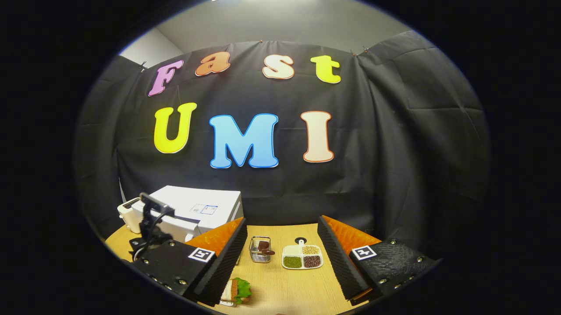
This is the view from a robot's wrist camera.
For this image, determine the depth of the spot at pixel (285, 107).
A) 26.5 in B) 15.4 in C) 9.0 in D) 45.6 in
A) 26.5 in
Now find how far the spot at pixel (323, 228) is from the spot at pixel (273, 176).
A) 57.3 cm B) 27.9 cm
A) 57.3 cm
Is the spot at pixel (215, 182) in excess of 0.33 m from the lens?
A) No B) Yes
B) Yes
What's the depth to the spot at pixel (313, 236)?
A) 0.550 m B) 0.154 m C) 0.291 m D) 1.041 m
A) 0.550 m
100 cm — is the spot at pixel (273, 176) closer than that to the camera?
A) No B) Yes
B) Yes
